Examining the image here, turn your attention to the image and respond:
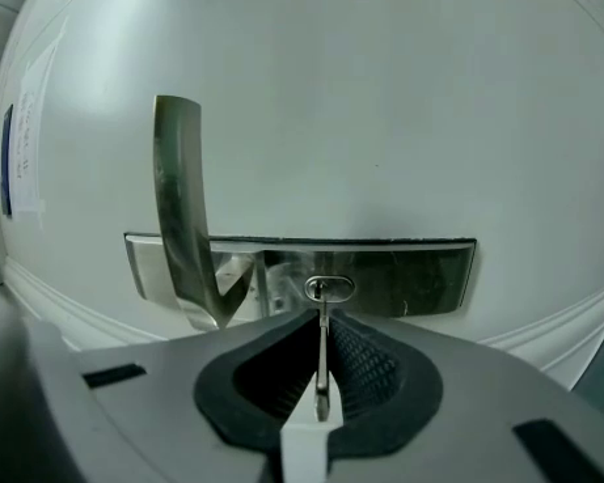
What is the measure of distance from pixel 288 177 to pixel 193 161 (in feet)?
0.22

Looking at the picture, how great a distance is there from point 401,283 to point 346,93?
0.15 meters

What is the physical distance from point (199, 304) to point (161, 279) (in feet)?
0.32

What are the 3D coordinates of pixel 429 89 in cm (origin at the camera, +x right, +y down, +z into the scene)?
(9.2, -11.1, 10.2)

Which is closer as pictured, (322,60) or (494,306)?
(322,60)

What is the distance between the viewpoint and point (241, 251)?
14.5 centimetres

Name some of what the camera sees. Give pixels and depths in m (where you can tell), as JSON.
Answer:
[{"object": "door lock", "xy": [329, 288], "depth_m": 0.149}, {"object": "key", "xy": [322, 371]}]

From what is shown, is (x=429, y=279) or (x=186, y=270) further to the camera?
(x=429, y=279)

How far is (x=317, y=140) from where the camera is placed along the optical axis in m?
0.13

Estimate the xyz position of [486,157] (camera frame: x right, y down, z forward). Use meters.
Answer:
(0.148, -0.064, 0.110)

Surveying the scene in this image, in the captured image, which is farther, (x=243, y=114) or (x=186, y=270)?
(x=243, y=114)

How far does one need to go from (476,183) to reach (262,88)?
18.3 centimetres

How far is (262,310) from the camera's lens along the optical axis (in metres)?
0.16

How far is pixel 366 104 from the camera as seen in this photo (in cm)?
11.4

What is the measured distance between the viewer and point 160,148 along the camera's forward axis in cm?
7.4

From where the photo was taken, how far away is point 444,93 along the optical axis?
100mm

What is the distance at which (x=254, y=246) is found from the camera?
149mm

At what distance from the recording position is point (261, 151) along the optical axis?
0.13m
